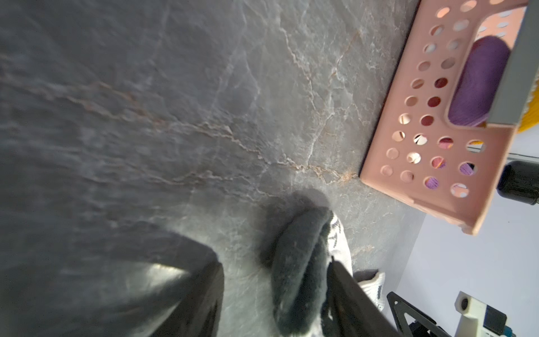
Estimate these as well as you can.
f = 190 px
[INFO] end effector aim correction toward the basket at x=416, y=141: right 117 mm / up 36 mm
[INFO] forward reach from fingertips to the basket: 83 mm
